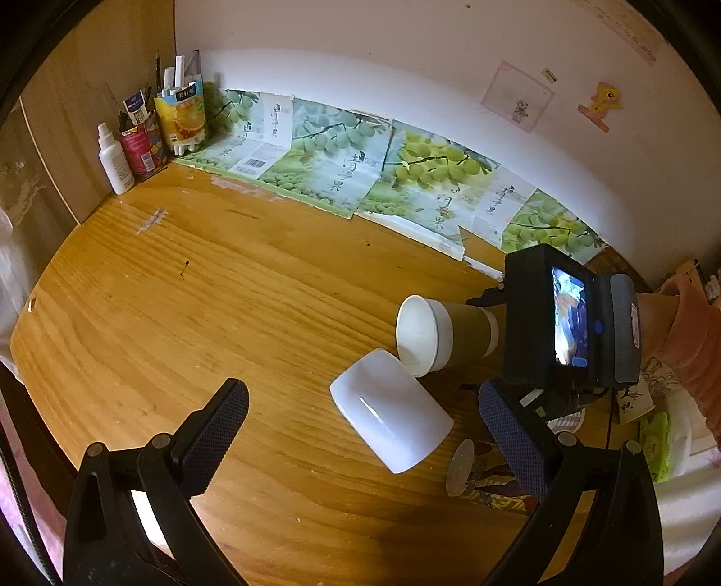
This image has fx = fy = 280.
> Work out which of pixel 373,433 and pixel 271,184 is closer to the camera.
Pixel 373,433.
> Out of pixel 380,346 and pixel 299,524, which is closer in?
Pixel 299,524.
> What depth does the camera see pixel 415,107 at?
About 282 millimetres.
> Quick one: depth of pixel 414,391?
About 201 millimetres.
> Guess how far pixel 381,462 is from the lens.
About 216 millimetres.
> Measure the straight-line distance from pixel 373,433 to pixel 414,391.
About 45 millimetres.
